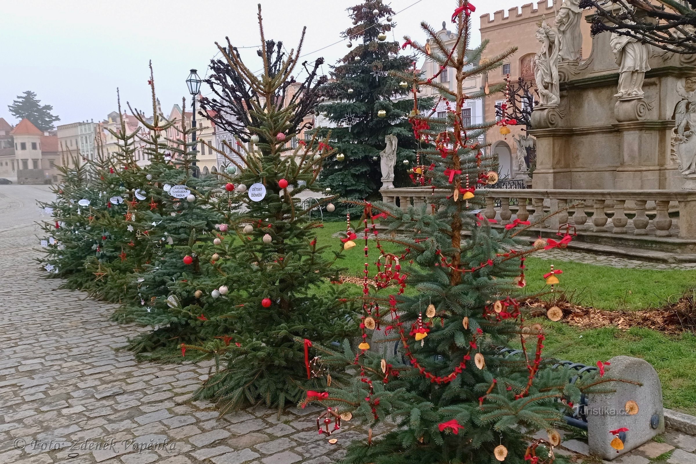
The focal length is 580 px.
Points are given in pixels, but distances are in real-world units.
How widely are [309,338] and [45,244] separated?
11.3 metres

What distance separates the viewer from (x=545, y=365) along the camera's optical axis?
12.0 ft

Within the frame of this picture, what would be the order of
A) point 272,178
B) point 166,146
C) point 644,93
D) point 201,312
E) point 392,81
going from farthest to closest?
1. point 392,81
2. point 644,93
3. point 166,146
4. point 201,312
5. point 272,178

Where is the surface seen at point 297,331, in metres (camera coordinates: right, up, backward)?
(-0.48, -0.93, -5.44)

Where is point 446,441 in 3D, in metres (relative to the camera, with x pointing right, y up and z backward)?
(0.58, -1.25, -3.46)

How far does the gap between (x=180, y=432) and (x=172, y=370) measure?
193cm

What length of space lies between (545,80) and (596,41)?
1.52 metres

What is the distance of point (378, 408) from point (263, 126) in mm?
3340

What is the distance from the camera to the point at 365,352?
386 cm

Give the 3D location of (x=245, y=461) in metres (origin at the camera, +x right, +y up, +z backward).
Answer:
(-0.78, -1.73, -4.39)

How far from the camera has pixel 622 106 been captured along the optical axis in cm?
1277

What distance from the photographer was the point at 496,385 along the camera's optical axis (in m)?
3.37

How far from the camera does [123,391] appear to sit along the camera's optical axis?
612 centimetres

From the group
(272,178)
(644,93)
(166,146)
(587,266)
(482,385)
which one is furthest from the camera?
(644,93)

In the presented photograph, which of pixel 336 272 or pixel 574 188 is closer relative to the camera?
pixel 336 272

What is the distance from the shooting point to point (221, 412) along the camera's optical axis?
17.5 feet

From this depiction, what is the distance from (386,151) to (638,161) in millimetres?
7722

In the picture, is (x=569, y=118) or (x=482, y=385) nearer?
(x=482, y=385)

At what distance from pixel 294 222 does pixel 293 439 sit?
6.56ft

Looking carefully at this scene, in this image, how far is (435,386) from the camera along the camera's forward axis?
355 cm

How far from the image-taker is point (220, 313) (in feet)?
21.9

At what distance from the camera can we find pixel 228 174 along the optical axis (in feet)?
20.0
